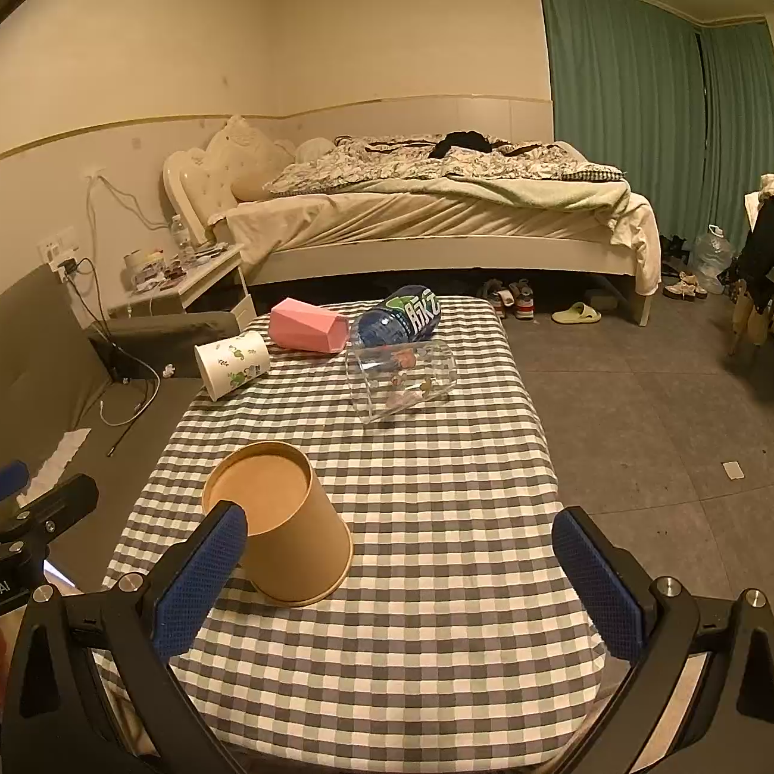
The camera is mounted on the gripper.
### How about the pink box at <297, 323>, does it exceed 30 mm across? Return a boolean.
True

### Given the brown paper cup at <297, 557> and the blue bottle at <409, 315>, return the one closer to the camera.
brown paper cup

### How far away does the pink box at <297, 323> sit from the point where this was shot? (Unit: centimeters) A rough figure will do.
44

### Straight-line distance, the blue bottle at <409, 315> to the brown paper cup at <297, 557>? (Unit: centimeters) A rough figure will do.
29

